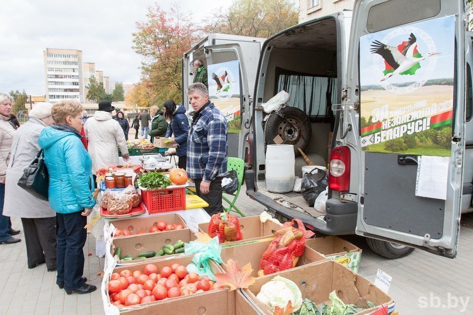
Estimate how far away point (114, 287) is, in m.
1.951
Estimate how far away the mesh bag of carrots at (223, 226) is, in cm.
269.7
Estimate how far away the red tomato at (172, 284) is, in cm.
202.5
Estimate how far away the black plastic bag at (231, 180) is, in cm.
464.5
